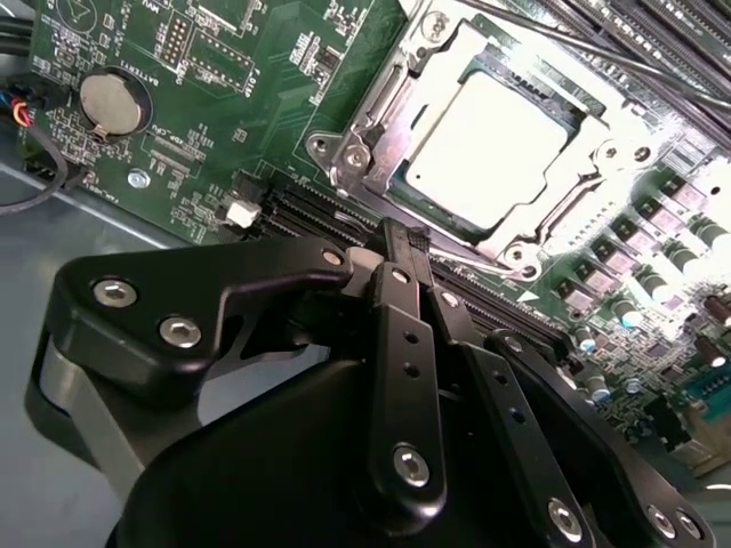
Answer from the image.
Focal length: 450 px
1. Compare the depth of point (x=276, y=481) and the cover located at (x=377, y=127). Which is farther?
My answer is the cover located at (x=377, y=127).
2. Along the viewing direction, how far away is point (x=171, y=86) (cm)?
The depth is 14.9cm.
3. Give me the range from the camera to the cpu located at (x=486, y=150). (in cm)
I'd estimate 14.6cm.
